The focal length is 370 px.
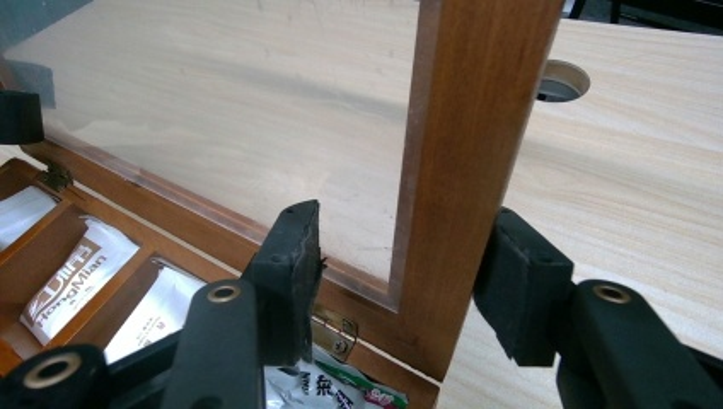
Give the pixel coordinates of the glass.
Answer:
(256, 103)

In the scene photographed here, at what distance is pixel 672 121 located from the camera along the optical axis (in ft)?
0.744

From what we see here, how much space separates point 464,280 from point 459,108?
38 mm

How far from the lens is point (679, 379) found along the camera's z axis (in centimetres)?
4.9

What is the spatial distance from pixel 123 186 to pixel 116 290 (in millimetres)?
56

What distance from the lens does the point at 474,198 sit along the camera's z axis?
7.1 centimetres

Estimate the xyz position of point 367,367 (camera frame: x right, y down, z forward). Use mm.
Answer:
(2, 52, 119)

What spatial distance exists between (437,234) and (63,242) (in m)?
0.195

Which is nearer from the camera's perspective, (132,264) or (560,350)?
(560,350)

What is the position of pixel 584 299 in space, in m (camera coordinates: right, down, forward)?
(0.040, 0.017, 0.065)

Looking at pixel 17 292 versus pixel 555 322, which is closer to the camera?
pixel 555 322

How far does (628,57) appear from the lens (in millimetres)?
268

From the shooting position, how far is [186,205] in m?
0.164

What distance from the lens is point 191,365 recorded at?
0.168 feet

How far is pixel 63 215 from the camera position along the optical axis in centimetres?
18.1

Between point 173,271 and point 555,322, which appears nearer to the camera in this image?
point 555,322

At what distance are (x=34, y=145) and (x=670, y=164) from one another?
1.193ft

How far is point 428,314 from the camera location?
90 mm
